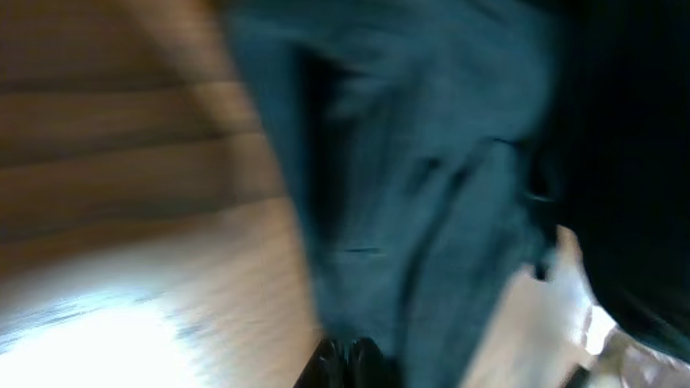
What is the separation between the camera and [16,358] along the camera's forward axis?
8.2 centimetres

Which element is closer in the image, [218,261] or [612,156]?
[218,261]

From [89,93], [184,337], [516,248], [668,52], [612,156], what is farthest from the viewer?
[516,248]

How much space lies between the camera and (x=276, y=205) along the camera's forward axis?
0.116 meters

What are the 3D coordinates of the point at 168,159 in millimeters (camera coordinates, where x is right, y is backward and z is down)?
(-38, -93, -8)

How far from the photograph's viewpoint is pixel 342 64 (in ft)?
0.378

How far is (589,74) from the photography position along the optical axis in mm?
181

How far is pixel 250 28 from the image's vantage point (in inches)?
3.81

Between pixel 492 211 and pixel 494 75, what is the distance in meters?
0.065

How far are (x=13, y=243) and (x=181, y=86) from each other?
4.3cm

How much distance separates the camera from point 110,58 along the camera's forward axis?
3.15 inches

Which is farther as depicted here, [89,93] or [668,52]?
[668,52]

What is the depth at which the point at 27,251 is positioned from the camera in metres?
0.079

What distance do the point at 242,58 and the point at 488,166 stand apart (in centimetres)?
12.2

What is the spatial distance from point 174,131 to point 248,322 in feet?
0.196

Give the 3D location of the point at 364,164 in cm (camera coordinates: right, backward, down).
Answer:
(0.6, -13.3, -0.9)

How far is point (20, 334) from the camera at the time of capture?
82 millimetres

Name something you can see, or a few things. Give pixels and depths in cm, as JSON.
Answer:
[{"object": "teal cloth", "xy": [410, 168], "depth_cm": 14.8}]
